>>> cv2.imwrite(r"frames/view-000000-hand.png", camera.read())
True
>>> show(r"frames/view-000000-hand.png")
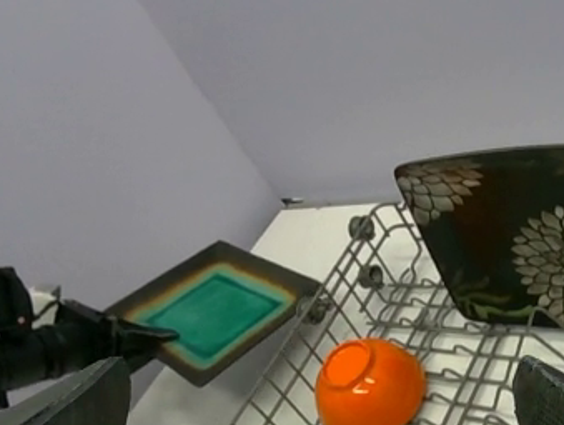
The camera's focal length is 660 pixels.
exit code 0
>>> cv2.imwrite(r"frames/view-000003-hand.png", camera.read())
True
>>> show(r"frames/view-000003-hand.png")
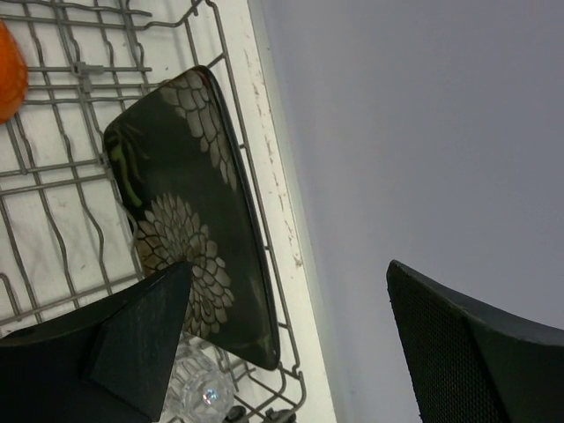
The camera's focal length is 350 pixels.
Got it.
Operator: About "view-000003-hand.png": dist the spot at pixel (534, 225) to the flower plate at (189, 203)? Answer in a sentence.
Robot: A straight line from the spot at pixel (534, 225) to the flower plate at (189, 203) would be 28.7 cm long.
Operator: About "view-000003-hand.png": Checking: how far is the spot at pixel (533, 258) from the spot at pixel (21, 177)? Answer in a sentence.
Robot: The Euclidean distance from the spot at pixel (533, 258) to the spot at pixel (21, 177) measures 44.2 cm.
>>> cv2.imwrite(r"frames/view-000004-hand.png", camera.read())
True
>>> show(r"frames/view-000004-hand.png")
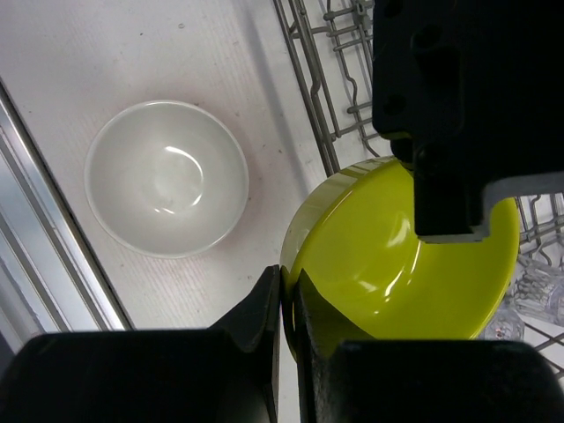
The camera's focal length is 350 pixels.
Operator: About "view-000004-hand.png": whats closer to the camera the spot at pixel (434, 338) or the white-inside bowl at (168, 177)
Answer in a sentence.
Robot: In the comparison between the spot at pixel (434, 338) and the white-inside bowl at (168, 177), the closer to the camera is the spot at pixel (434, 338).
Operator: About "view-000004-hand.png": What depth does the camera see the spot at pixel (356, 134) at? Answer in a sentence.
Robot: Measured from the camera, the spot at pixel (356, 134) is 33.6 cm away.
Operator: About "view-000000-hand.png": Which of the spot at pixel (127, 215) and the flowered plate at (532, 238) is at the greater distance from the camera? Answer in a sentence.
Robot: Comparing how far the spot at pixel (127, 215) and the flowered plate at (532, 238) are from the camera, the farther is the spot at pixel (127, 215).
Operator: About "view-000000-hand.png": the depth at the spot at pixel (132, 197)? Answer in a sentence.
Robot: The z-distance from the camera to the spot at pixel (132, 197) is 97.6 cm.
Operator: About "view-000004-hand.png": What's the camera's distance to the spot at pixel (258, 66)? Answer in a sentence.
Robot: The spot at pixel (258, 66) has a depth from the camera of 31.0 cm.
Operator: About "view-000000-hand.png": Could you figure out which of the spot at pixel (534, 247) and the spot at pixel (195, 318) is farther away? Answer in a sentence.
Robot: Ranking the spot at pixel (534, 247) and the spot at pixel (195, 318) by depth, the farther comes out as the spot at pixel (195, 318).
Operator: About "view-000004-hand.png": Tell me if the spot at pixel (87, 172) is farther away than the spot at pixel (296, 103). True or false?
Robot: false
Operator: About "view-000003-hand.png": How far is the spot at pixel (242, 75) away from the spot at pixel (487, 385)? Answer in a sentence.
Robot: A straight line from the spot at pixel (242, 75) to the spot at pixel (487, 385) would be 41.4 cm long.
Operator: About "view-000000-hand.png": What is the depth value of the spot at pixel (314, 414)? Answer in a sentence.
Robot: Looking through the camera, the spot at pixel (314, 414) is about 67.8 cm away.
